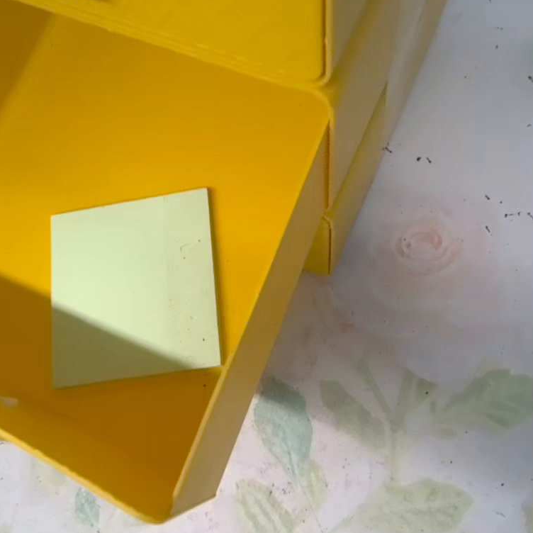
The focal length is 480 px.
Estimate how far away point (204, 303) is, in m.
0.207
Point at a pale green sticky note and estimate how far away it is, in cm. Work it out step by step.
Location: (134, 283)
Endpoints: (123, 203), (137, 376)
Size in the image = √((137 - 123)² + (376 - 203)²) = 174 px
Actual size ≈ 7.5 cm
Distance = focal length × actual size / size in the image = 480 × 7.5 / 174 = 20.7 cm
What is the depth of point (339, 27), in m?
0.127
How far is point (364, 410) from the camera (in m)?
0.268
